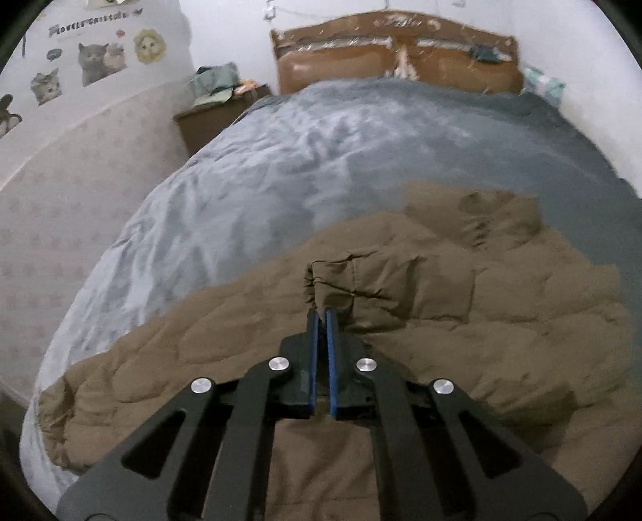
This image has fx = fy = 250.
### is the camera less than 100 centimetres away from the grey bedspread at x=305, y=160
yes

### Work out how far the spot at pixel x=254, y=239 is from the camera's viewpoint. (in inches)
Roughly 14.1 inches from the viewpoint.

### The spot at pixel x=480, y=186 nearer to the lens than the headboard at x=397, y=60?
yes

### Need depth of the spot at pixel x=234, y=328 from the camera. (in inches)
Depth: 8.5 inches.

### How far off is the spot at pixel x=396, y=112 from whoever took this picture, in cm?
Maybe 81.5 centimetres.

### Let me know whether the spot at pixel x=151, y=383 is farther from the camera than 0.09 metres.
yes

